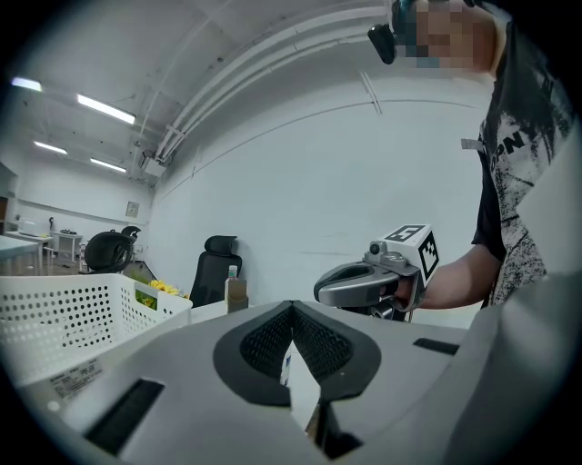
Camera-to-point (x=291, y=214) range? Answer: 920 millimetres
Give me the range from the camera to point (x=168, y=267). Answer: 2039 millimetres
Measure how far point (x=275, y=174) and point (x=280, y=144) are from each other. Answer: 300 millimetres
What's the distance between point (x=291, y=214) and point (x=173, y=203)? Answer: 2752 millimetres
Depth-wise, which is further back, point (x=395, y=257) or point (x=275, y=174)? Answer: point (x=275, y=174)
What's the depth to point (x=280, y=144)? Answer: 1058 millimetres
How far do you reckon point (x=168, y=267) is from point (x=395, y=257)? Answer: 3116 millimetres
What's the distance to point (x=298, y=194) from the camera position? Answer: 913 millimetres
